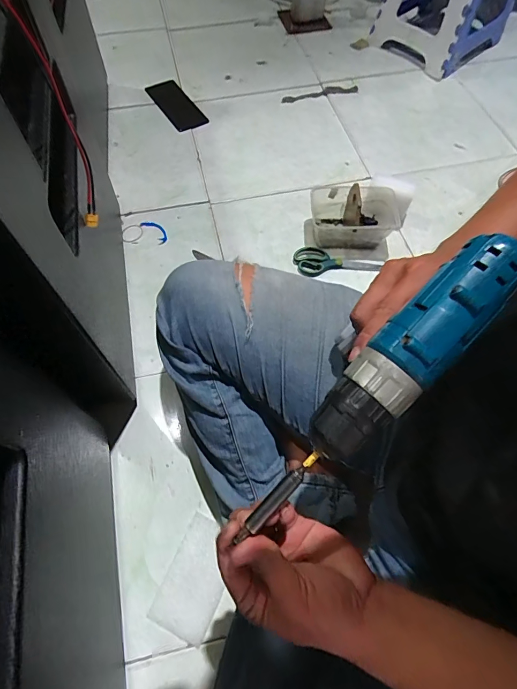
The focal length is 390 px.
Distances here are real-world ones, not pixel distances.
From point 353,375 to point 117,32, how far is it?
162.3 cm

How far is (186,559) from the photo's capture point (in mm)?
597

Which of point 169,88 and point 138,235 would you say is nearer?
point 138,235

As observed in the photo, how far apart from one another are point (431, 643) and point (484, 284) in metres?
0.245

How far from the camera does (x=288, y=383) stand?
0.486 metres

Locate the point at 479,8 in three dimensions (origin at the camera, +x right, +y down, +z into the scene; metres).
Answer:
(0.637, -0.974, 1.098)

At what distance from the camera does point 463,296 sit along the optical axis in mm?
254

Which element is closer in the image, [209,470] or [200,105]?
[209,470]

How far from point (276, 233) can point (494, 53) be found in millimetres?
1095

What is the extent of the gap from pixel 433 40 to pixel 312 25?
1.425 ft

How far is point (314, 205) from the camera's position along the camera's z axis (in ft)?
2.844

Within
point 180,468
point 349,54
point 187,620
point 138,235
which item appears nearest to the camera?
point 187,620

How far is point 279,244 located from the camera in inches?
34.03

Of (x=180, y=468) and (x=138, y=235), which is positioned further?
(x=138, y=235)

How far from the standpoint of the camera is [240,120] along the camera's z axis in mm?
1075

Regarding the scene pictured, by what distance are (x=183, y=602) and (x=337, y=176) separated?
941 mm

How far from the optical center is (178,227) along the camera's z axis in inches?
34.29

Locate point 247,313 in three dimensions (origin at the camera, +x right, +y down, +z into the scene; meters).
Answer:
(-0.015, -0.041, 0.493)

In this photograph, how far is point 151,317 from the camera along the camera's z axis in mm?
791

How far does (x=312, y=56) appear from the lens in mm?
1193

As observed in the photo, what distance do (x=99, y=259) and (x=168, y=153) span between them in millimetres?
419

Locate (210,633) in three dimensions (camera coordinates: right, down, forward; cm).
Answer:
(-6.9, 40.2, 56.2)

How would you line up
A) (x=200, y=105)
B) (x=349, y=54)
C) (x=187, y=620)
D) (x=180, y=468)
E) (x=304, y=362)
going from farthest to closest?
(x=349, y=54), (x=200, y=105), (x=180, y=468), (x=187, y=620), (x=304, y=362)
